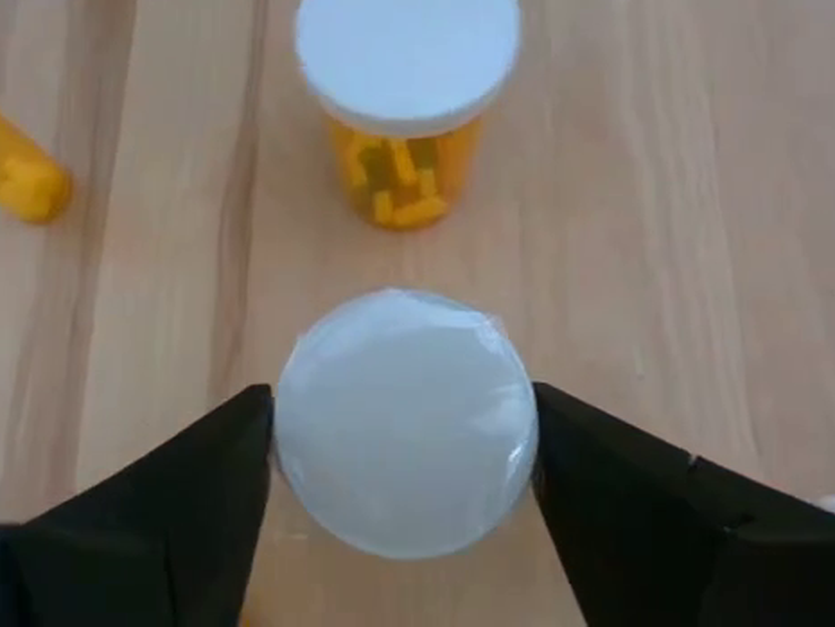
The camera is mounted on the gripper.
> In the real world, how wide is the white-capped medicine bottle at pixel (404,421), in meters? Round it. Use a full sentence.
Edge to edge, the white-capped medicine bottle at pixel (404,421) spans 0.04 meters.
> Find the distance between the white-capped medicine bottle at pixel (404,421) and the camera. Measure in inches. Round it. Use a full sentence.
Seen from the camera, the white-capped medicine bottle at pixel (404,421) lies at a depth of 4 inches.
